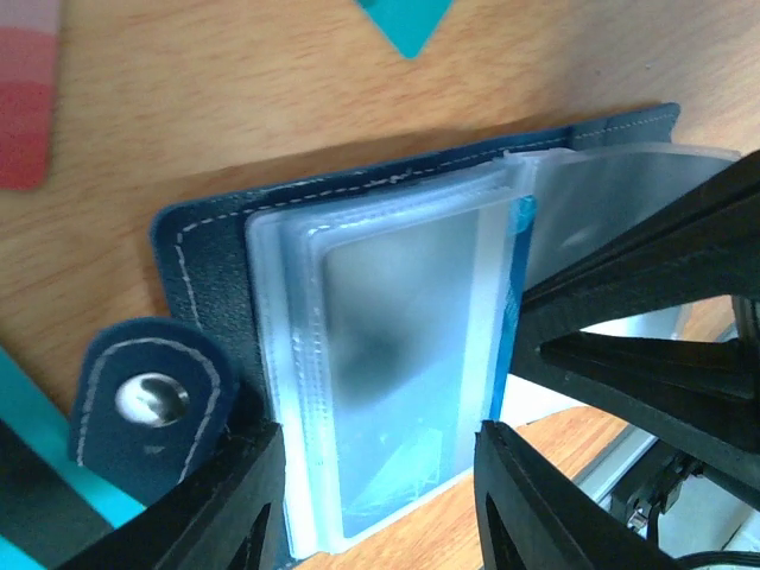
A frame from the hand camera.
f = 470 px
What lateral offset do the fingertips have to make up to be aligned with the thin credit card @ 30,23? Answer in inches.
1.7 inches to the left
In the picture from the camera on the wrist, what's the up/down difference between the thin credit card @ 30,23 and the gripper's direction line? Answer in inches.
3.0 inches up
